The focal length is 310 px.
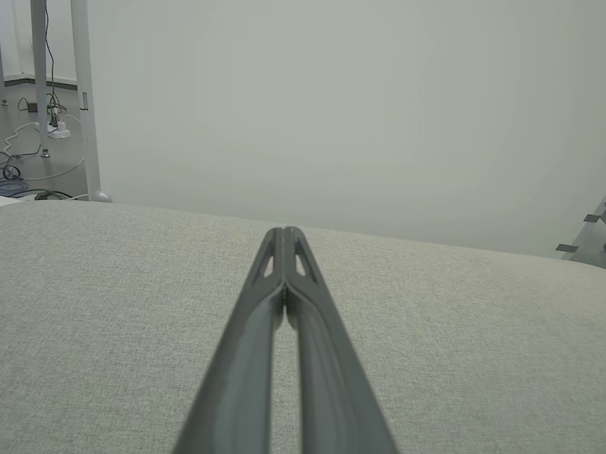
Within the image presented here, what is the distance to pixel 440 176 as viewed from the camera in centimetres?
71.0

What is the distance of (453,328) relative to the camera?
327 mm

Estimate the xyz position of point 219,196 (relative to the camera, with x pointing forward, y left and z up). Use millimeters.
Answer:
(681, 188, 70)

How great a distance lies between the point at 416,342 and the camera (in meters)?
0.300

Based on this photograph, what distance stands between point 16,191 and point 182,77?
3.118ft

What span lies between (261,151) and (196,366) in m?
0.489

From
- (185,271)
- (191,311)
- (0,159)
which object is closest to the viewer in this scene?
(191,311)

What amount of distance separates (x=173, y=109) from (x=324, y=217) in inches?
15.89

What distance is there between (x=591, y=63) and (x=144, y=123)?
0.890m

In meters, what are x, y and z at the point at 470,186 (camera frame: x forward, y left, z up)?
(0.730, -0.377, 0.093)

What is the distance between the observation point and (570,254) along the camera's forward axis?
864mm

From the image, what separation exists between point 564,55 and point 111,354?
0.859 meters

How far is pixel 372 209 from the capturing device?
2.417 ft

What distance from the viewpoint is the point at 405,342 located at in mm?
296

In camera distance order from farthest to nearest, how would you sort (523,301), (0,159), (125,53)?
(0,159) > (125,53) > (523,301)

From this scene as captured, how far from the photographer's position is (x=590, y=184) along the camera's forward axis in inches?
29.91

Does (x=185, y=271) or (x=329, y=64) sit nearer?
(x=185, y=271)

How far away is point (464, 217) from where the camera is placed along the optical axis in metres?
0.772

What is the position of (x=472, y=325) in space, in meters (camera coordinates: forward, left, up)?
(0.338, -0.175, -0.102)

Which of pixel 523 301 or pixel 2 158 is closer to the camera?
pixel 523 301

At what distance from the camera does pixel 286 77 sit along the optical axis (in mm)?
569

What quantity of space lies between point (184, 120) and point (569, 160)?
33.13 inches

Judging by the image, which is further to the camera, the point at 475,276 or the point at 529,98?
the point at 529,98
